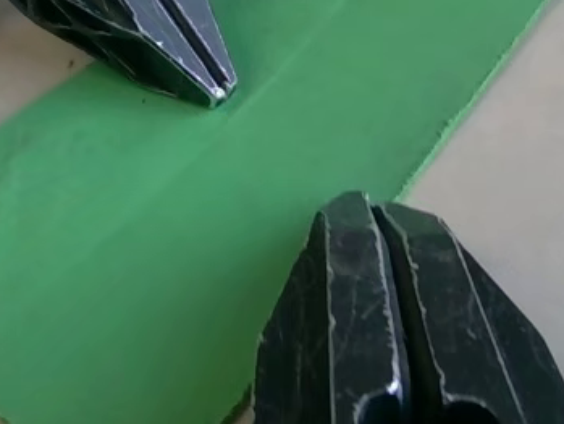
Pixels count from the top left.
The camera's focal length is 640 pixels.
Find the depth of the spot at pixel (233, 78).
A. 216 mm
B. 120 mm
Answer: B
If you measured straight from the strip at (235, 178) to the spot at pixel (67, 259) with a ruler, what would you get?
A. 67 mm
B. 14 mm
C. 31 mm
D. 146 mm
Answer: C
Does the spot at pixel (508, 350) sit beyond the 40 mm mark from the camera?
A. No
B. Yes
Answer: B
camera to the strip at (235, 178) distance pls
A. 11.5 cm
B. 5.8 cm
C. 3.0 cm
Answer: A
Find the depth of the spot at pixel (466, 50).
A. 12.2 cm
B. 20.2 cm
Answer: A
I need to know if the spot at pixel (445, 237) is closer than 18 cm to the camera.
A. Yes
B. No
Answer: A
